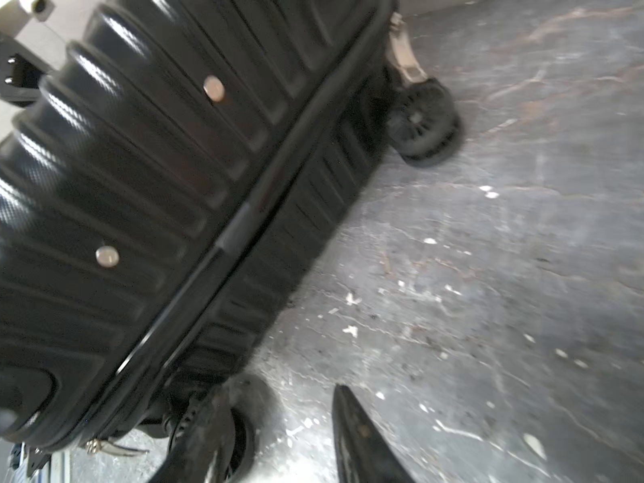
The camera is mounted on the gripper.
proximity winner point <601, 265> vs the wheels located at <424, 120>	Point <601, 265>.
